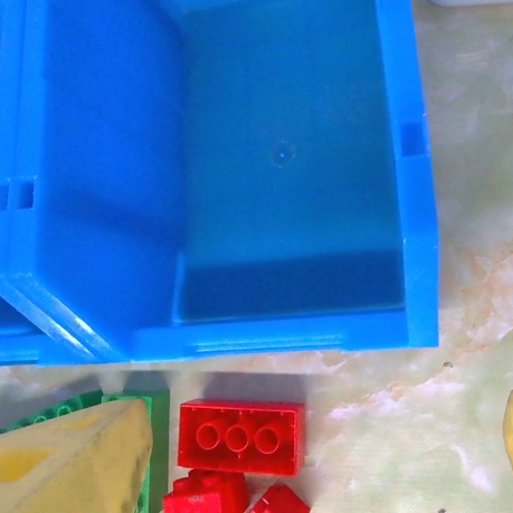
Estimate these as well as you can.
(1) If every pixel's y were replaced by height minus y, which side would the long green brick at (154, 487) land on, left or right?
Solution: Left
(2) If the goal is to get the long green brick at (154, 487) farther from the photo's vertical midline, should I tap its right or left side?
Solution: Right
